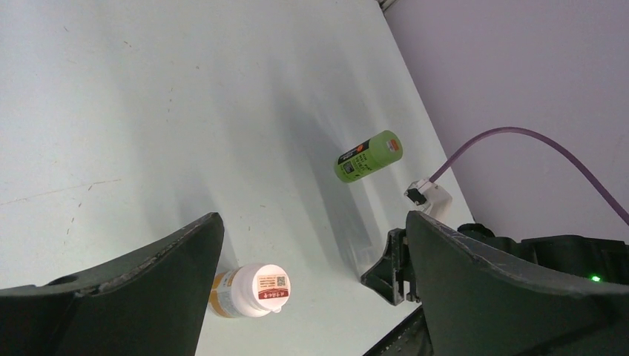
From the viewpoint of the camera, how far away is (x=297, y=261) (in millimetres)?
433

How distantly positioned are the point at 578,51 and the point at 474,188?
1.200ft

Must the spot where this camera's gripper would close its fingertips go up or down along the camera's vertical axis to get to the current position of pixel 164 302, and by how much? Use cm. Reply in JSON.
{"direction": "down", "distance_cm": 1.7}

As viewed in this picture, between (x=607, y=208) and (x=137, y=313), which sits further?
(x=607, y=208)

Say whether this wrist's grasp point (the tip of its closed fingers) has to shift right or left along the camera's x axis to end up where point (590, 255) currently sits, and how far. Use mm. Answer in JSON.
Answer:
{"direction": "right", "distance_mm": 264}

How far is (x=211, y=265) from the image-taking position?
0.434 ft

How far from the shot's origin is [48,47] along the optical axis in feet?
1.100

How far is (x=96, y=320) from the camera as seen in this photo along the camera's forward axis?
6.4cm

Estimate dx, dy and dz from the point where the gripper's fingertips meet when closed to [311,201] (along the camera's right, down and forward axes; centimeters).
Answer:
(-0.7, 1.6, 33.5)

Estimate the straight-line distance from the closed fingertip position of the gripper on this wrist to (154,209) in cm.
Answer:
26.4

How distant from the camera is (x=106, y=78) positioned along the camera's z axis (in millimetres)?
361

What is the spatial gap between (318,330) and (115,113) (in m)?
0.361

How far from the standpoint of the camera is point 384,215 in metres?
0.578

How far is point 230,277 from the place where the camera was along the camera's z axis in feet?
1.013

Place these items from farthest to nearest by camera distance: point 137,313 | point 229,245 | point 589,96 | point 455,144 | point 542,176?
1. point 455,144
2. point 542,176
3. point 589,96
4. point 229,245
5. point 137,313

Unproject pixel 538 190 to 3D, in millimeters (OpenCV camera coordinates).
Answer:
(516, 28, 737)

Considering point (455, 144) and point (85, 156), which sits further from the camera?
point (455, 144)

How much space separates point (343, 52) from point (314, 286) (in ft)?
1.584

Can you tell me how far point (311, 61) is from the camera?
59.9 centimetres

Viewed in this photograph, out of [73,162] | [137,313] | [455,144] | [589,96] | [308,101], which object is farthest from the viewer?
[455,144]

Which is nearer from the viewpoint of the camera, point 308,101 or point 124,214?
point 124,214

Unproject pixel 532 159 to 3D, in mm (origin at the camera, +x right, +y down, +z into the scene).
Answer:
(500, -45, 735)

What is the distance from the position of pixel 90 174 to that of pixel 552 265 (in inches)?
18.63

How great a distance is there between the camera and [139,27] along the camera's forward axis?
0.408m

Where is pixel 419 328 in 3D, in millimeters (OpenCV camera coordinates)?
(171, 250, 530)

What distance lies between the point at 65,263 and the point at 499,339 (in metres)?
0.344

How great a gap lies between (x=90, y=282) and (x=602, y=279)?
39.1cm
